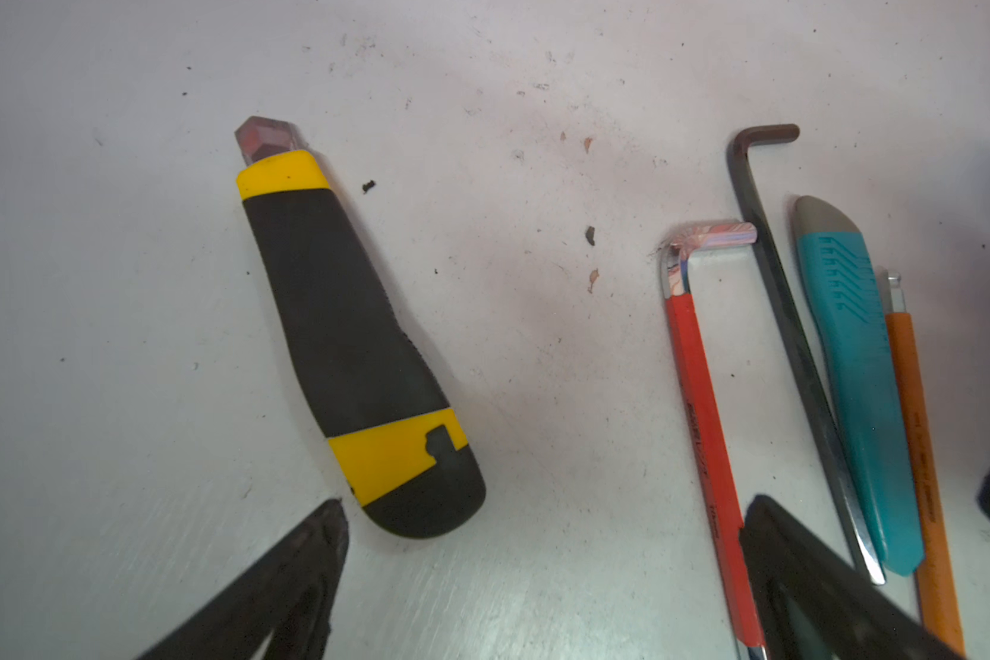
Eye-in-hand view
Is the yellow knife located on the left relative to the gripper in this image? Yes.
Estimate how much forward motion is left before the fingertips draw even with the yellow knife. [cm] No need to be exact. 5 centimetres.
